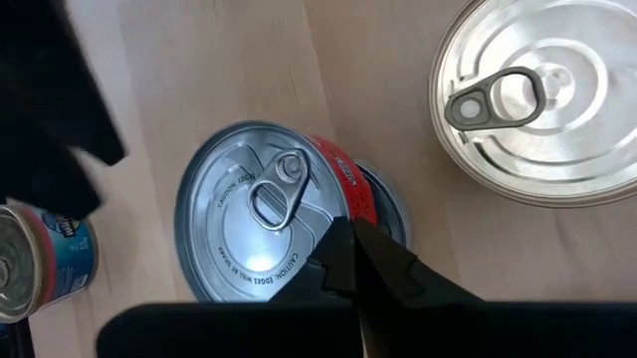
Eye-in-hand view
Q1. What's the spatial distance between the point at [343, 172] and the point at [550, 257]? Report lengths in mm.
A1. 113 mm

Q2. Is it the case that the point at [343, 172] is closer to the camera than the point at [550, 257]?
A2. Yes

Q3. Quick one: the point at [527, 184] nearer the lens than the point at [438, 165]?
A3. Yes

